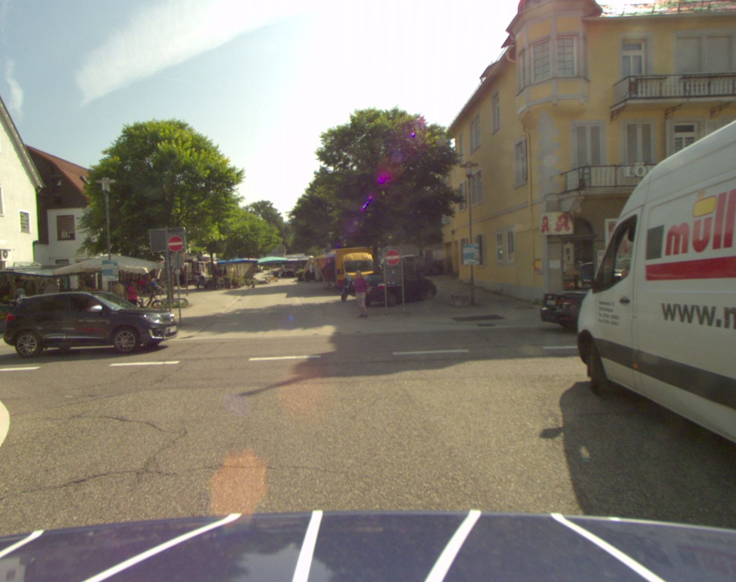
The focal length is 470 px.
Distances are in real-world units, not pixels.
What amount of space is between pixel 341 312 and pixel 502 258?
893 centimetres

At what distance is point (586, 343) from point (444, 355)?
11.5ft

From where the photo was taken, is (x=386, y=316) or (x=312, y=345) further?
(x=386, y=316)

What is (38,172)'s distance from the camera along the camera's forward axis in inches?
1134

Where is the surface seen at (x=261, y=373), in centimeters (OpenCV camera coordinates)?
(-205, 154, 861)

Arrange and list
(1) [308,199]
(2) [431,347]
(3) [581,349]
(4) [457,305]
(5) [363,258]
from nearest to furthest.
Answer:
(3) [581,349] → (2) [431,347] → (4) [457,305] → (5) [363,258] → (1) [308,199]

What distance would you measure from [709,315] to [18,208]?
99.6 ft

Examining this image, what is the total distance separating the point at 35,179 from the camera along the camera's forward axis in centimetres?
2593

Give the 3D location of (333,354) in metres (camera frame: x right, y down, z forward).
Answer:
(-0.89, 1.46, 10.84)

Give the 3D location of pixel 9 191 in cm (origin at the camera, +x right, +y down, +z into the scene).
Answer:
(-1954, -540, 2310)

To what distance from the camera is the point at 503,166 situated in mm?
22536

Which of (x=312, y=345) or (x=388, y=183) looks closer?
(x=312, y=345)

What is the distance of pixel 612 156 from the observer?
18182mm

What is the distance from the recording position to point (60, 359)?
1100 cm

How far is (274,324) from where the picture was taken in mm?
17102

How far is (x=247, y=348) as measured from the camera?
11.9 m

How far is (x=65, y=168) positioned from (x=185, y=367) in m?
28.0

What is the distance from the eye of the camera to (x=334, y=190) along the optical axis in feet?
73.9

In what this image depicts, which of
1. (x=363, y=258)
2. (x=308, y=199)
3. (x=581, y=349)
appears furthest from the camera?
(x=308, y=199)

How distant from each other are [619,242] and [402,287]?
493 inches

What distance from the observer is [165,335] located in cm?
1121

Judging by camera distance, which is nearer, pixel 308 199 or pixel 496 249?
pixel 496 249

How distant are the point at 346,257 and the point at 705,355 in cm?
2582
